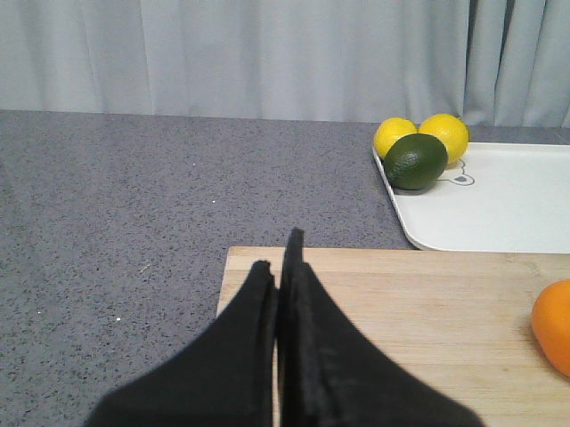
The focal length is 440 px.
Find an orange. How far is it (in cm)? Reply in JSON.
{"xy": [550, 310], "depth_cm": 30.1}
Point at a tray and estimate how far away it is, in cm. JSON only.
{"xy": [501, 199], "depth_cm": 53.7}
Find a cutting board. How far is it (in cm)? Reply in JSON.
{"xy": [446, 313], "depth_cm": 34.9}
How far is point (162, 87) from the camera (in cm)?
72.9
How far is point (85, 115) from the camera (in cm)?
74.8
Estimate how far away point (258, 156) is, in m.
0.629
